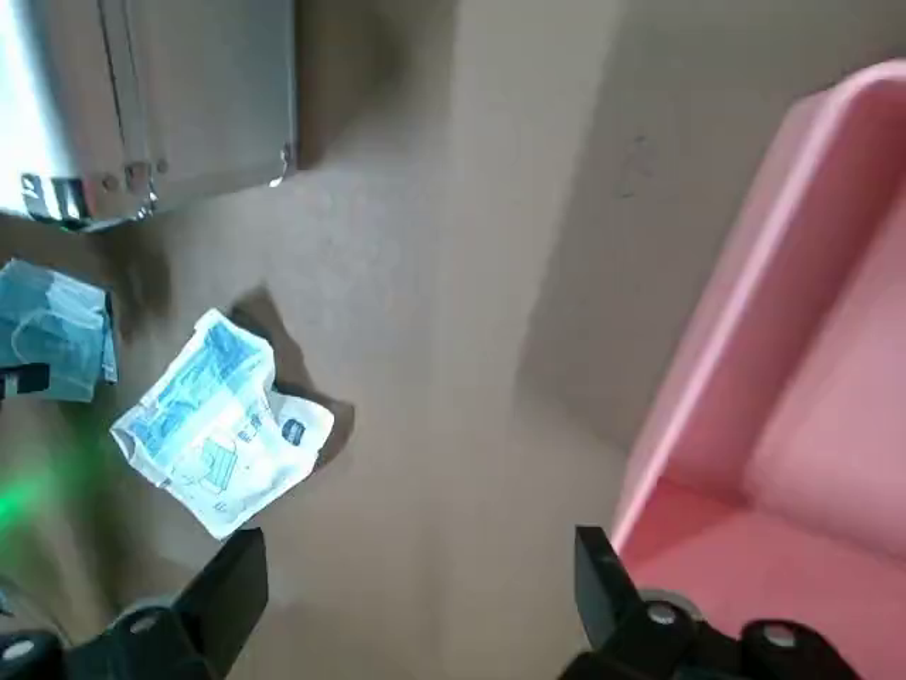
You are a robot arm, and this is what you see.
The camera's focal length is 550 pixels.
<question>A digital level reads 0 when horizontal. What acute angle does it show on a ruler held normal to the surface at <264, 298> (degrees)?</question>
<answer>about 90 deg</answer>
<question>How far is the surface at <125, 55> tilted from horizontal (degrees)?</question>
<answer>about 85 deg</answer>
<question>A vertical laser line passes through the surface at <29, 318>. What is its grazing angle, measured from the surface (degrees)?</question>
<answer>about 37 deg</answer>
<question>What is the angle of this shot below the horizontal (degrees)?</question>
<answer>about 58 deg</answer>
